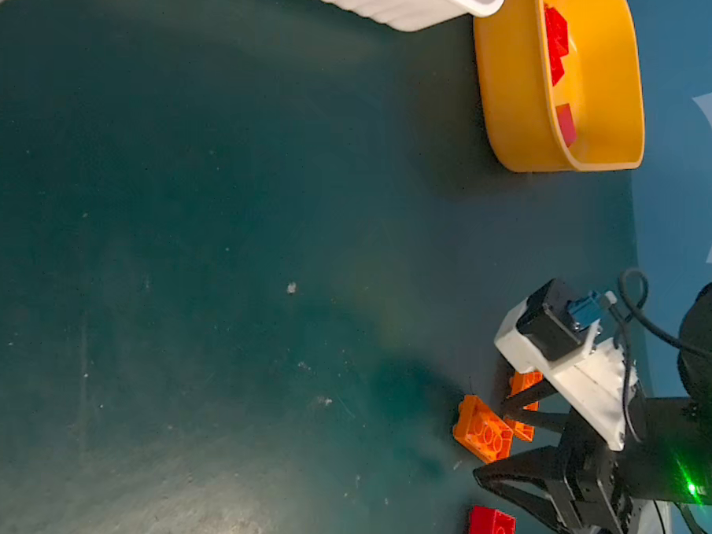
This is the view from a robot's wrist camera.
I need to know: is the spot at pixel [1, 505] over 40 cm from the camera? no
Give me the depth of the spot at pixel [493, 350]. 41 cm
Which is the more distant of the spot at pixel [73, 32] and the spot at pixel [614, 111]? the spot at pixel [614, 111]
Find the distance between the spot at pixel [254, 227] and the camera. 26 cm
